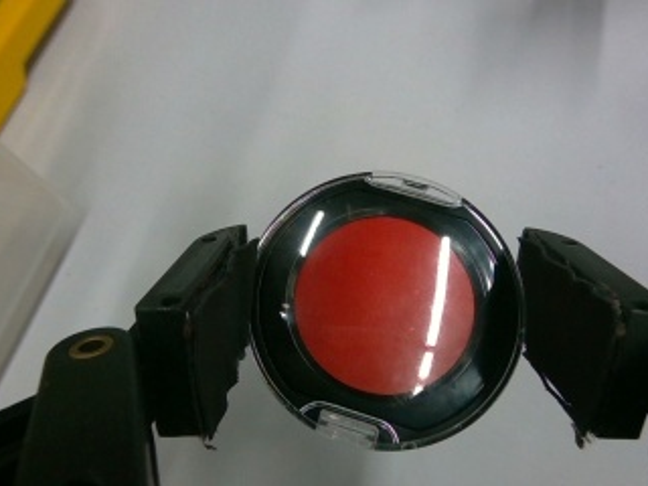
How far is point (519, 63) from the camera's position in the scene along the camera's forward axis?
234 millimetres

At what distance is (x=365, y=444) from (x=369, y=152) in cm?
16.1

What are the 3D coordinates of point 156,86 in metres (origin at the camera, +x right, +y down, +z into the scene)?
(-0.088, -0.083, 0.235)

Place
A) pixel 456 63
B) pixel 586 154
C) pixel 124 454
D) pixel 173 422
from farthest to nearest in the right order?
pixel 456 63 → pixel 586 154 → pixel 173 422 → pixel 124 454

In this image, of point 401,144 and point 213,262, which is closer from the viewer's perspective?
point 213,262

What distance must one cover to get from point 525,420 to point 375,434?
12.2 centimetres

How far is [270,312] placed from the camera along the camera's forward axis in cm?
8.5

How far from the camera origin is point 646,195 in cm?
20.4

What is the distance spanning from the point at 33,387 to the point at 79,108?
0.453ft

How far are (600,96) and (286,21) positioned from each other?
0.18 meters

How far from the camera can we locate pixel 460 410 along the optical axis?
7.8cm

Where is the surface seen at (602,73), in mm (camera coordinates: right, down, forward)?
(151, -92, 230)

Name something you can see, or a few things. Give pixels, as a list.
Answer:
- clear lid (387,308)

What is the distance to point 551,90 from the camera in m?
0.23

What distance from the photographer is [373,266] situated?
89 mm

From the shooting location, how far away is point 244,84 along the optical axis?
234 millimetres

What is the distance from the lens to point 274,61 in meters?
0.24

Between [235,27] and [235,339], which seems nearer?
[235,339]
